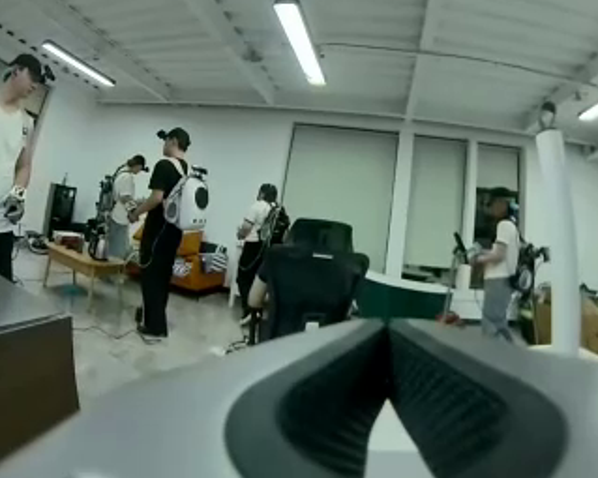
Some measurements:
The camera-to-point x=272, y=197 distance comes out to 2.89 m.
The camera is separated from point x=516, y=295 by 1.67 m.
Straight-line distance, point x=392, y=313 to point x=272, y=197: 1.73 m.
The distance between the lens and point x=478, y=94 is 2.58 m.
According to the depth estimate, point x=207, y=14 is 1.97 m from the camera.
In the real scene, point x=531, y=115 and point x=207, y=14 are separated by 3.98 m, point to point.
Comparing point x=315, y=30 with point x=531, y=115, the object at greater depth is point x=531, y=115.
